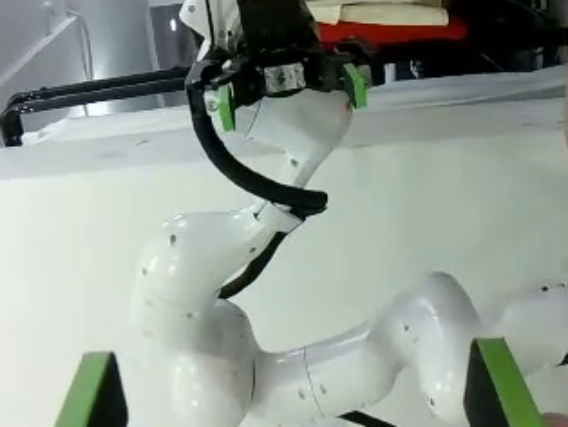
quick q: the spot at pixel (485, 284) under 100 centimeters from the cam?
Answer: Nope.
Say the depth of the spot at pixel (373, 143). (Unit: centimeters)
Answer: Around 188.3 centimeters.
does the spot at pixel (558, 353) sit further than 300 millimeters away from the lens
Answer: Yep.
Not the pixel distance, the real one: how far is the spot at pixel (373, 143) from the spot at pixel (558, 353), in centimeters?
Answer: Around 111.5 centimeters.
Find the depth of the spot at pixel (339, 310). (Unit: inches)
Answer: Around 84.5 inches.
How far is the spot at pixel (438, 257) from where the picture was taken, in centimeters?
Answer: Around 206.3 centimeters.
